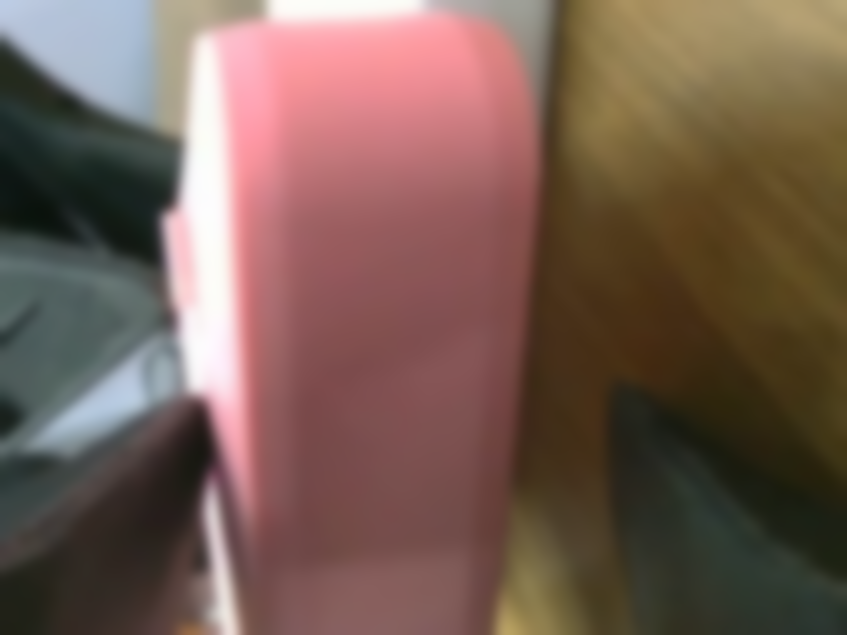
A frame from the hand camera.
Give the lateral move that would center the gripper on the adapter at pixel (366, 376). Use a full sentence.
The lateral offset of the adapter at pixel (366, 376) from the gripper fingertips is 0.2 cm to the left.

